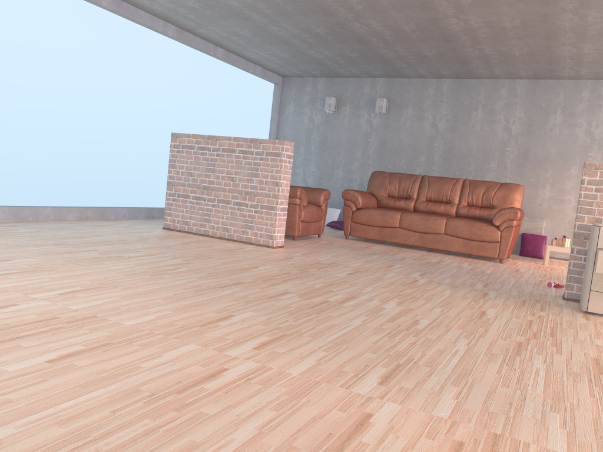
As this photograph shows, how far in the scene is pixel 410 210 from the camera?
23.1 ft

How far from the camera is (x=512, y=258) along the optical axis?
21.9ft

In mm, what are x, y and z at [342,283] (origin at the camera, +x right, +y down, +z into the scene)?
(287, 403, 3666)

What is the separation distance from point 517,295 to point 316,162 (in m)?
5.37

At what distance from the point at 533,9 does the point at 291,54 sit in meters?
3.55

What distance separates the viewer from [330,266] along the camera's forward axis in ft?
14.3

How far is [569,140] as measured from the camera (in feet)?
23.6

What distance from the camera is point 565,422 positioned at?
65.6 inches

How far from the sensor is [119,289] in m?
2.79

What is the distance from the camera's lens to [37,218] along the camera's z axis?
5266 millimetres

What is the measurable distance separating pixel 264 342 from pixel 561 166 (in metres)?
6.45

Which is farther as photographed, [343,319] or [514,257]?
[514,257]

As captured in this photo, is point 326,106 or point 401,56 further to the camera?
point 326,106

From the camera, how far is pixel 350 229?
6.81 metres

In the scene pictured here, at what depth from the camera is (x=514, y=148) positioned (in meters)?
7.49

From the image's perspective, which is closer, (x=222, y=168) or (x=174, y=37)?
(x=222, y=168)

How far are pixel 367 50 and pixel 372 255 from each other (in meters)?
2.94

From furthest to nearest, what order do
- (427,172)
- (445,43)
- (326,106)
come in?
(326,106) > (427,172) > (445,43)

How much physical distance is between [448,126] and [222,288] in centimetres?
584

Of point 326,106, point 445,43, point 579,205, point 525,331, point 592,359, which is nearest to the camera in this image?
point 592,359

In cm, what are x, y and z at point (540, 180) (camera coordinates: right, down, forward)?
(337, -63, 736)

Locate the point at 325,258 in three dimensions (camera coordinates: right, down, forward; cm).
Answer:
(22, 30, 485)

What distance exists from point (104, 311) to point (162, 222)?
4147 millimetres
